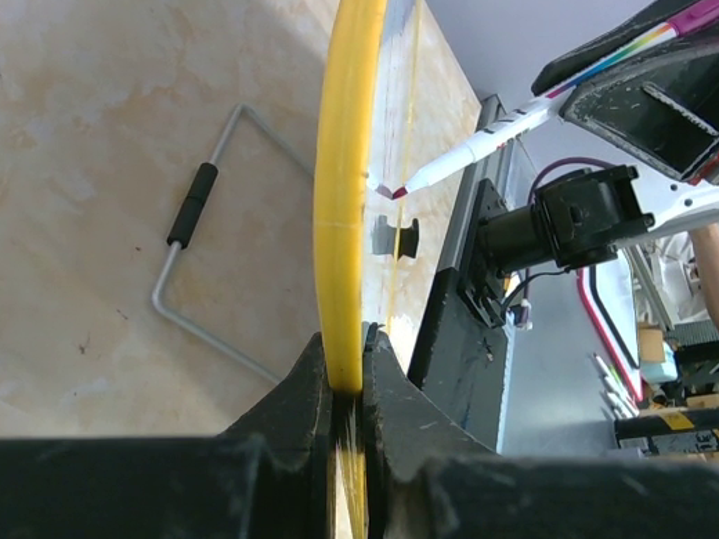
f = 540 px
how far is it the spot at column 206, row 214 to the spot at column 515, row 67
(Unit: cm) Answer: 60.9
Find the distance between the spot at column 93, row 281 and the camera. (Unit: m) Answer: 0.225
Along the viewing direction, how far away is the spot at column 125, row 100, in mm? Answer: 262
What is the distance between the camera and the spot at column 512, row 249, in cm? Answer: 54.4
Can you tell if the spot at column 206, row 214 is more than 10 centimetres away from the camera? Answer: yes
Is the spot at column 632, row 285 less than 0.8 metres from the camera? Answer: no
